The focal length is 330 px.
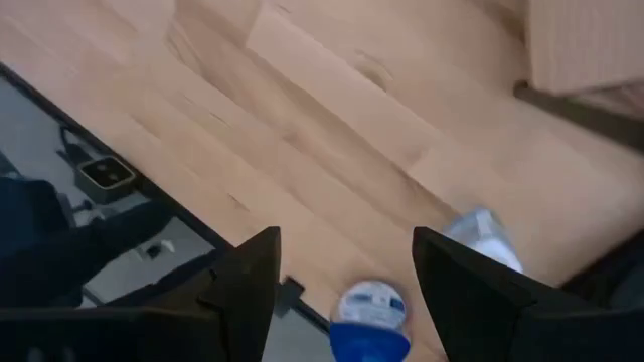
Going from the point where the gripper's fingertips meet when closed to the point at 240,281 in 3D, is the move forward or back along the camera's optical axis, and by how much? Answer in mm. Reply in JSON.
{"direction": "back", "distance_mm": 41}

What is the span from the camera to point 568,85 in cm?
19.6

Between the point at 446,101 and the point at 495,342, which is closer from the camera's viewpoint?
the point at 495,342

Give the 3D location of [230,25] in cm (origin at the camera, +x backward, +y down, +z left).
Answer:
(-29.7, -14.6, 8.1)

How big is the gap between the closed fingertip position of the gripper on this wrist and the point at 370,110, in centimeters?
19.6

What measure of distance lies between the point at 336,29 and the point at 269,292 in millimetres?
243

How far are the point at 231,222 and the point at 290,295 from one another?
4.20 inches

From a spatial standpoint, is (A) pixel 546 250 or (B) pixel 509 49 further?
(A) pixel 546 250

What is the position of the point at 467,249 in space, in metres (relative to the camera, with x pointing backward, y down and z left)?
(-0.087, 0.017, -0.040)

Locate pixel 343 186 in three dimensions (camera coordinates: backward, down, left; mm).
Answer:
(-316, 2, -24)

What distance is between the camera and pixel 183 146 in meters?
0.360

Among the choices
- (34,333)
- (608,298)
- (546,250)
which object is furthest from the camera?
(546,250)

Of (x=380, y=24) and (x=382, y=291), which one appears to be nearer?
(x=380, y=24)

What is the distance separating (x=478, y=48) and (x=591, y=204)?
0.499 feet

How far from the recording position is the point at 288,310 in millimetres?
380

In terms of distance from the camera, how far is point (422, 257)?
9.9 centimetres

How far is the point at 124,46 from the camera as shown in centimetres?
34.1

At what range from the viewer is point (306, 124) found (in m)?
0.306

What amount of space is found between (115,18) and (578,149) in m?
0.442

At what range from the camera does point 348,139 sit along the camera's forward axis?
299 mm

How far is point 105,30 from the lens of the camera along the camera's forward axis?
1.122ft

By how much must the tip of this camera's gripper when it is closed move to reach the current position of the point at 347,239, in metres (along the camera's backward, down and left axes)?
(-0.225, 0.038, -0.019)

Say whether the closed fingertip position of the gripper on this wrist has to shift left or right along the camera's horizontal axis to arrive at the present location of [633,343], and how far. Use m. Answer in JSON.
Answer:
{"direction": "right", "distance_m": 0.029}

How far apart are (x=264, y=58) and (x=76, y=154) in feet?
0.864

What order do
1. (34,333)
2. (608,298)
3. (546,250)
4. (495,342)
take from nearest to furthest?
(34,333)
(495,342)
(608,298)
(546,250)

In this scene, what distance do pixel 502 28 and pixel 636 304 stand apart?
22.0 cm

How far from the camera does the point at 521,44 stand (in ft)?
0.769
